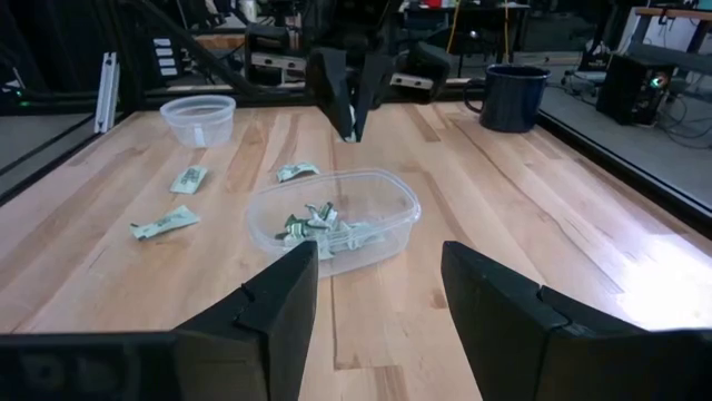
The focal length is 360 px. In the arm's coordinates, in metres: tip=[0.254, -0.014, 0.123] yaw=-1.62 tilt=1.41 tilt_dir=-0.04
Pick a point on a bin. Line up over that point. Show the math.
Bin: at (335, 217)
Spot straight below the gripper: below the image
Offset right in the image: about -0.034 m
Offset up in the image: about 0.199 m
Image right, in the arm's axes = (cos(yaw), sin(yaw)) = (cos(-1.62), sin(-1.62)) = (-0.049, -0.999)
Image up, in the arm's axes = (-sin(yaw), cos(yaw)) = (0.999, -0.049)
Move = offset right * image right + offset up * image up = -0.034 * (-0.049, -0.999) + 0.199 * (0.999, -0.049) = (0.200, 0.024) m
Target = tip + move = (0.254, -0.014) + (0.200, 0.024) = (0.454, 0.010) m
Distance to move = sqrt(0.200^2 + 0.024^2) = 0.201 m
Lined up to begin with (within 0.02 m)? 0.201 >= 0.02, so no
